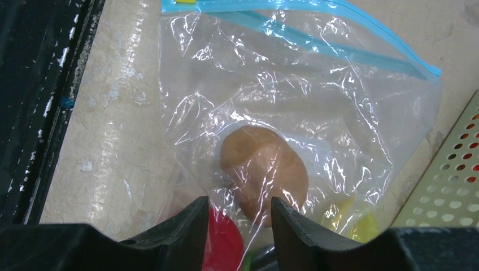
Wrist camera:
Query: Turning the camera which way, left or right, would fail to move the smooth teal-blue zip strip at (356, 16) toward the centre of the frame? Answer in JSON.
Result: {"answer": "left"}
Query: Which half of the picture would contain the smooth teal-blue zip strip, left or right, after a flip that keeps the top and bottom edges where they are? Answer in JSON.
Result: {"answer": "left"}
